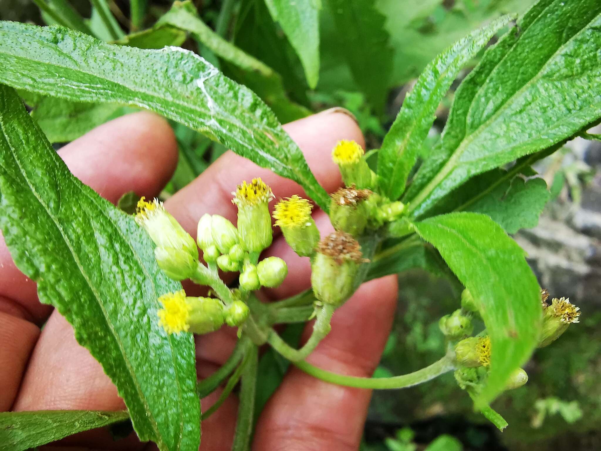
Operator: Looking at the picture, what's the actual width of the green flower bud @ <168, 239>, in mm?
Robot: 7 mm
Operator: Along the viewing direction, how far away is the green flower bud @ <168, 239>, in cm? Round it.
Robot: 12 cm
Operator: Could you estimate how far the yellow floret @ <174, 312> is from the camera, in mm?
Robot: 109 mm
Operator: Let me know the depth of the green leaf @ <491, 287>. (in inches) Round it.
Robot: 4 in
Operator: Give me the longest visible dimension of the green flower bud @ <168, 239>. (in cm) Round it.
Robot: 2 cm
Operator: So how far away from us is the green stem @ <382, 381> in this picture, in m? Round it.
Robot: 0.13 m
